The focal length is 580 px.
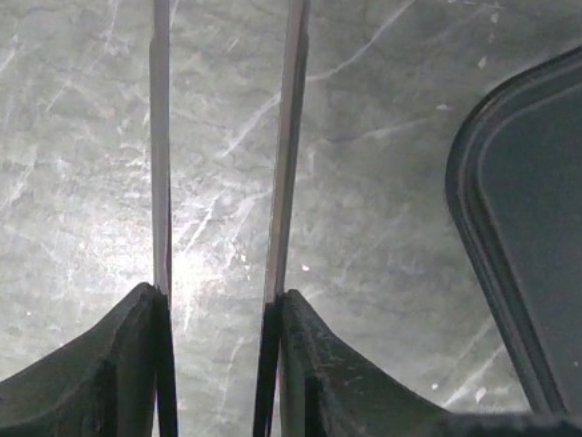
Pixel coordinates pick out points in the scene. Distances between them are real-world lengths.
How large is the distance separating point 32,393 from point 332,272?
0.175 meters

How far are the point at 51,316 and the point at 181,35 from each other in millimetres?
138

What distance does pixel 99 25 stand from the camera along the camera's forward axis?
0.724 ft

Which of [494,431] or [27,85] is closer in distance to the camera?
[494,431]

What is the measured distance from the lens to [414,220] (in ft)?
0.777

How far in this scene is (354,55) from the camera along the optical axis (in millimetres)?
221

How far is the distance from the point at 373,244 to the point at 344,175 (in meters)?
0.032

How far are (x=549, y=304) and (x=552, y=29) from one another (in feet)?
0.352

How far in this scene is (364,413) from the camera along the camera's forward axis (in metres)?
0.074

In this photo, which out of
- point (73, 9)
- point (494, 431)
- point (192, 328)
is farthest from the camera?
point (192, 328)

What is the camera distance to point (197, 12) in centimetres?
21.8

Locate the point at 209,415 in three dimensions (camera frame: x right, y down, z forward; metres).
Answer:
(-0.038, 0.092, 0.265)

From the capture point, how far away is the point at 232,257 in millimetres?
244

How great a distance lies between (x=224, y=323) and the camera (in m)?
0.252

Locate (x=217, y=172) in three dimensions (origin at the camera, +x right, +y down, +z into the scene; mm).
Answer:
(-30, -19, 234)

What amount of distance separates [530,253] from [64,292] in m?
0.199

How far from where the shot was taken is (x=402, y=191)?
0.767 ft

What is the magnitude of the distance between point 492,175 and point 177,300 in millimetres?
140

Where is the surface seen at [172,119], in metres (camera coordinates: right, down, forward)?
(-0.048, -0.040, 0.229)

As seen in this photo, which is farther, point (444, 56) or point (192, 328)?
point (192, 328)

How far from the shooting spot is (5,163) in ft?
0.777

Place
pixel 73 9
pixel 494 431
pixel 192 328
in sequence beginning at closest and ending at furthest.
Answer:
pixel 494 431 < pixel 73 9 < pixel 192 328
